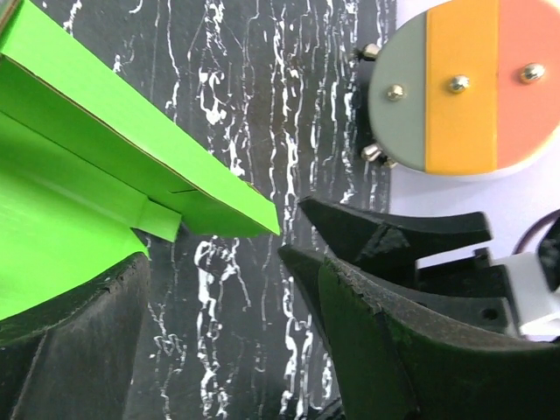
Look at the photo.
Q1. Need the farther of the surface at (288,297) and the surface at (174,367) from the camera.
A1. the surface at (288,297)

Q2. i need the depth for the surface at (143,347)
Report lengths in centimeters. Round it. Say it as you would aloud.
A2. twenty-four centimetres

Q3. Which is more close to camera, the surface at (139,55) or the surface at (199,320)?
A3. the surface at (139,55)

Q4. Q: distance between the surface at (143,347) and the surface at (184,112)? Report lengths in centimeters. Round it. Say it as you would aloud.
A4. sixteen centimetres

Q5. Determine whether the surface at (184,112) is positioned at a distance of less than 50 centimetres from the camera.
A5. yes

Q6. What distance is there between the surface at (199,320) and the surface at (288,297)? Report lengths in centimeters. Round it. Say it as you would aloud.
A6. fourteen centimetres

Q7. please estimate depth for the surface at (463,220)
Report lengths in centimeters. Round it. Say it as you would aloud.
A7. twenty-six centimetres

